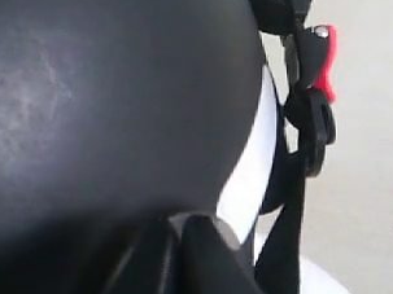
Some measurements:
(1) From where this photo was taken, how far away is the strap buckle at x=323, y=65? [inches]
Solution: The camera is 9.0 in from the strap buckle at x=323, y=65.
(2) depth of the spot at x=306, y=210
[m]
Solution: Close to 0.467 m.
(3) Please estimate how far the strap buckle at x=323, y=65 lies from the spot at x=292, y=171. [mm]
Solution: Best guess: 41 mm.
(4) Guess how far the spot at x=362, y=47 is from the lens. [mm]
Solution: 515 mm or so.
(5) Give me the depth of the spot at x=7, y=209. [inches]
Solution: Depth: 4.1 in.
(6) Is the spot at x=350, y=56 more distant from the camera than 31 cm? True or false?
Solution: true
